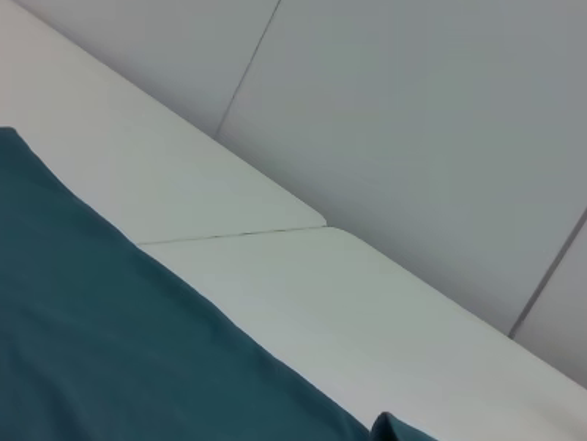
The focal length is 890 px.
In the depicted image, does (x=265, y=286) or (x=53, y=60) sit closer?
(x=265, y=286)

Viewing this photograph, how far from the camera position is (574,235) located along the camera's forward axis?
81.8 centimetres

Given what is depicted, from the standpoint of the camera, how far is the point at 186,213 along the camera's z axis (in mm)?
724

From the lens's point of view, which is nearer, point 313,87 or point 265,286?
point 265,286

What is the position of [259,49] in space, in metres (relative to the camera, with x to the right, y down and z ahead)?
(-0.037, -0.187, 0.963)

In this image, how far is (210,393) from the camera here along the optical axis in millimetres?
479

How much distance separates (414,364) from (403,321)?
0.072 m

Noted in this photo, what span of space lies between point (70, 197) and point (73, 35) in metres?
0.509

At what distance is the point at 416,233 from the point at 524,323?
13.2 centimetres

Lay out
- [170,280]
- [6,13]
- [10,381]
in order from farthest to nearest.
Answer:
[6,13] > [170,280] > [10,381]

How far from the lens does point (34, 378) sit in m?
0.417

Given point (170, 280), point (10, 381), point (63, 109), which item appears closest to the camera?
point (10, 381)

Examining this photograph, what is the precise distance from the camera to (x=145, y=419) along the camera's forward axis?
42.6 cm

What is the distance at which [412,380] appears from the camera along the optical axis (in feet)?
2.073

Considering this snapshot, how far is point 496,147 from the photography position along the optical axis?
2.776 feet

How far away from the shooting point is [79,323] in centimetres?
48.2

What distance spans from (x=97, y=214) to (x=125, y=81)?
1.417 feet

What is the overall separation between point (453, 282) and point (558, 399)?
0.570ft

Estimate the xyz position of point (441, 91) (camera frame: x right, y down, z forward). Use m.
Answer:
(0.144, -0.126, 0.869)

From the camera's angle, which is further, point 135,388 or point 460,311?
point 460,311

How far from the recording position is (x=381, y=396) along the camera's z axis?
58.4cm

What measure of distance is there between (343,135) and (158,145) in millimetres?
193

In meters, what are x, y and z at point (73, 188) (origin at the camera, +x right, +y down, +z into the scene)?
(-0.163, -0.024, 0.659)
